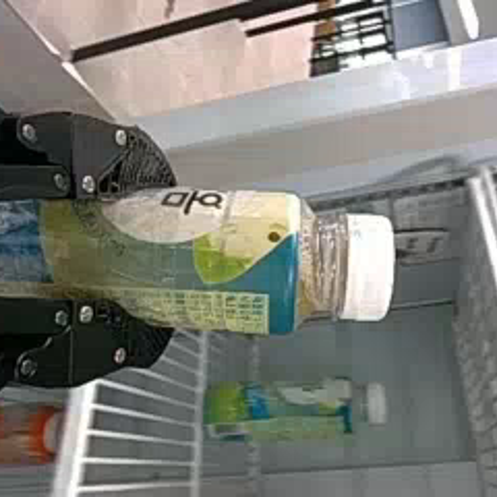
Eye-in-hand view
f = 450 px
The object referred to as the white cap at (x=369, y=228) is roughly 3.7 cm long.
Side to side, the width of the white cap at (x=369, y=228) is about 1.6 cm.
